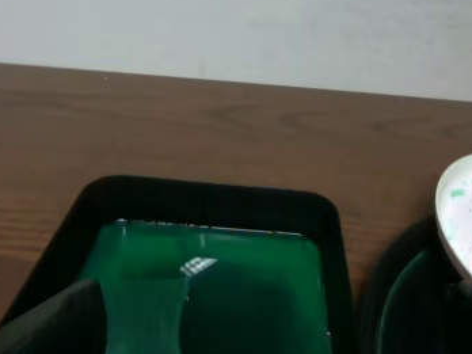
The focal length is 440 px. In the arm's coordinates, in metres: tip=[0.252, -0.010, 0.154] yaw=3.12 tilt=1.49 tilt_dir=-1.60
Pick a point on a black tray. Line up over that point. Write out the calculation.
Black tray: at (121, 197)
Where the gripper would land: below the picture
Offset right in the picture ≈ -0.101 m
Offset up in the picture ≈ 0.200 m
Picture right, in the arm's axes = (cos(yaw), sin(yaw)) = (cos(3.12), sin(3.12)) = (-1.000, 0.022)
Picture up, in the arm's axes = (-sin(yaw), cos(yaw)) = (-0.022, -1.000)
Move = offset right × picture right + offset up × picture up = -0.101 × (-1.000, 0.022) + 0.200 × (-0.022, -1.000) = (0.097, -0.202) m
Goal = tip + move = (0.252, -0.010) + (0.097, -0.202) = (0.349, -0.212) m
Distance to move = √(0.097² + (-0.202)²) = 0.224 m
Lined up to begin with (within 0.02 m)? 0.224 ≥ 0.02, so no
